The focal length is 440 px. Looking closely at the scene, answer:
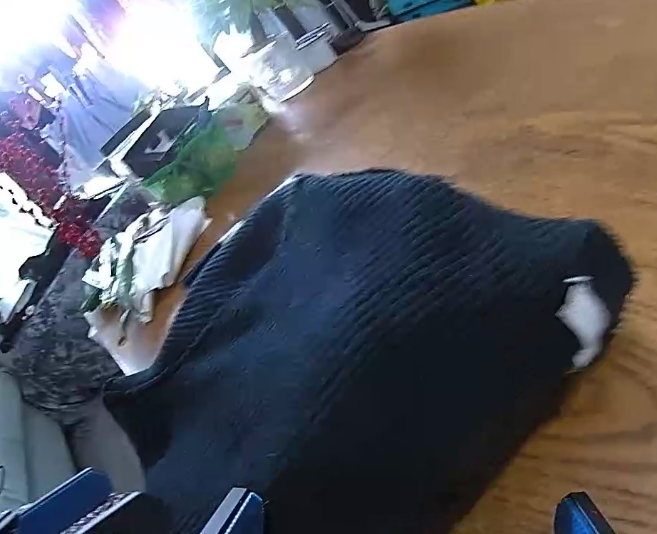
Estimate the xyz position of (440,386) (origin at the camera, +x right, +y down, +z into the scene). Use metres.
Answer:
(0.032, 0.034, 0.118)

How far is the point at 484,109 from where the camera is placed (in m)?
0.297

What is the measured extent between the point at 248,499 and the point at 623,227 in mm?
182

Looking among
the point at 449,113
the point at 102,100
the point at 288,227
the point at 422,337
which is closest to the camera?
the point at 422,337

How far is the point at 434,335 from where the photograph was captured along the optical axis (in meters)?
0.121

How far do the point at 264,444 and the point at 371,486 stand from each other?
0.118 feet

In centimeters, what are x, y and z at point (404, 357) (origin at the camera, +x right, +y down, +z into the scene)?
(2.1, 2.5, 12.0)

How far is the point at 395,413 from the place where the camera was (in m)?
0.118

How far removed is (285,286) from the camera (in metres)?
0.176

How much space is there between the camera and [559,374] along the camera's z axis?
122mm

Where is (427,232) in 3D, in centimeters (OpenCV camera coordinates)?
(3.1, -1.2, 13.9)

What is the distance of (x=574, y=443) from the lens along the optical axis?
118 mm

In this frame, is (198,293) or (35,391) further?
(35,391)

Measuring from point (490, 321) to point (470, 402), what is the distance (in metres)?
0.025

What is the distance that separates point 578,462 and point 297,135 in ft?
1.506

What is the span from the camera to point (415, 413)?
0.385 ft

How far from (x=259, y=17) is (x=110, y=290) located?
1.548 ft

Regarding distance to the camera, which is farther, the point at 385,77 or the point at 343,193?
the point at 385,77

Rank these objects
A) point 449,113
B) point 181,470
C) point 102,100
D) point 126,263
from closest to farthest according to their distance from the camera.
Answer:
point 181,470 < point 449,113 < point 126,263 < point 102,100

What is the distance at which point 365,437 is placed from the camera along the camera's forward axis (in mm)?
117

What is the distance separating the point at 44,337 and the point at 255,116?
1.090 meters

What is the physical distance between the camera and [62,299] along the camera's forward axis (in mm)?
1227

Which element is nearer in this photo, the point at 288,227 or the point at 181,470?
the point at 181,470
